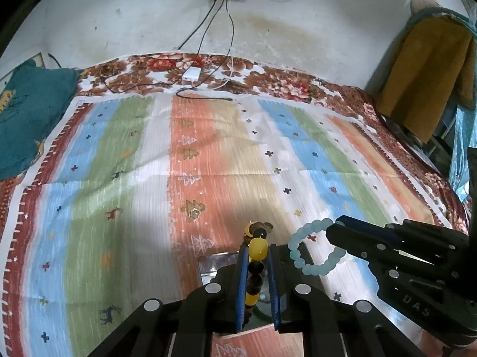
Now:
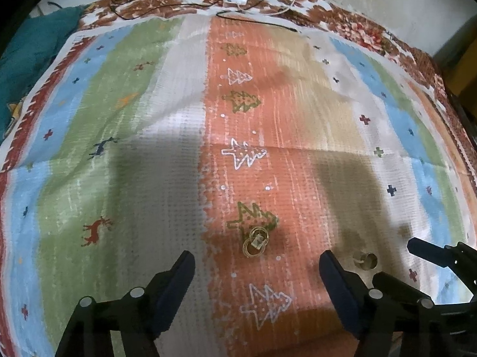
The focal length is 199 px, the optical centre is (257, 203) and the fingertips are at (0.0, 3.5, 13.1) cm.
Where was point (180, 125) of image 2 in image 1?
[157, 166]
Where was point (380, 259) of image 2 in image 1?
[276, 226]
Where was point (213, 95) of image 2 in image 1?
[173, 151]
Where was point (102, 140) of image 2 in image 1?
[117, 172]
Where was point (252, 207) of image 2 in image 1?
[192, 201]
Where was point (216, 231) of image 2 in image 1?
[175, 212]
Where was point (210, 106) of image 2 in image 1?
[172, 157]
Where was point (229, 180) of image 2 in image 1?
[181, 190]
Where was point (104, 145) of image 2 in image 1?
[119, 174]
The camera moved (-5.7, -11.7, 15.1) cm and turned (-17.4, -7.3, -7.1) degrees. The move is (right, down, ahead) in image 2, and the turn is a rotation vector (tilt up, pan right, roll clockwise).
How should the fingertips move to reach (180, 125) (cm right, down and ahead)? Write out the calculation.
In image 1: (157, 166)
Lens distortion: large, but it has little effect on this depth
Corrected for the turn = (157, 166) rotated by (17.4, 7.3, 7.1) degrees = (187, 90)
Parallax in y = 90 − 125 = -35 px
Pixels from centre = 90 − 203 = -113 px
Depth = (focal length × move down − pixels from centre × move ahead) / parallax = (199 × (-11.7) − (-113) × 15.1) / (-35) = (-2328.3 − (-1706.3)) / (-35) = -622 / (-35) = 17.8 cm
Right of the camera ≈ -7.7 cm
Down from the camera ≈ -7.9 cm
From the fingertips = (right, down, depth) − fingertips = (-7.7, -7.9, 17.8) − (0.0, 3.5, 13.1) = (-7.7, -11.4, 4.7) cm
Between the fingers? no
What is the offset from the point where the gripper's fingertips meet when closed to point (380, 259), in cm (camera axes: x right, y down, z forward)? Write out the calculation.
In image 1: (276, 226)
Lens distortion: too large to triangulate
Depth ≈ 18.4 cm
Right of the camera ≈ 13.7 cm
Down from the camera ≈ 6.2 cm
From the fingertips = (right, down, depth) − fingertips = (13.7, 6.2, 18.4) − (0.0, 3.5, 13.1) = (13.7, 2.7, 5.3) cm
Between the fingers? no
